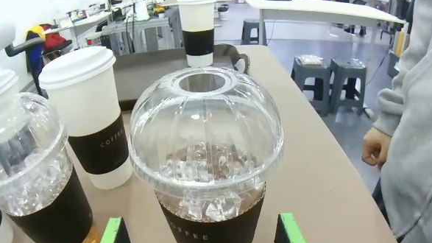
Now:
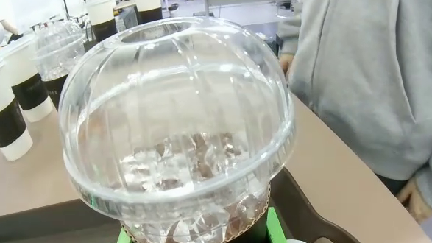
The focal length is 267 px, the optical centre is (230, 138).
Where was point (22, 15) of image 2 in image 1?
[58, 0]
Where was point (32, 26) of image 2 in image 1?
[69, 12]
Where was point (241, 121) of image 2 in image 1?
moved
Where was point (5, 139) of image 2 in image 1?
out of view
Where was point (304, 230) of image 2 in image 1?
out of view
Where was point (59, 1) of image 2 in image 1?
out of view
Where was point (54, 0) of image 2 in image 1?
out of view
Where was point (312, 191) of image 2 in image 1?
out of view
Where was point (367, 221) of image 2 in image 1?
out of view
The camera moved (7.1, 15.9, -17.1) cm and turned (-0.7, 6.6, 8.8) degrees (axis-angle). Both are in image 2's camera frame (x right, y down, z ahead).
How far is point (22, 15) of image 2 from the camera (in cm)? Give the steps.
In image 1: (58, 0)
Lens distortion: too large to triangulate
Estimated depth ≈ 166.5 cm
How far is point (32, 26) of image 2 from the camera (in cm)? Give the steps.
In image 1: (69, 12)
Lens distortion: too large to triangulate
Estimated depth ≈ 178.7 cm
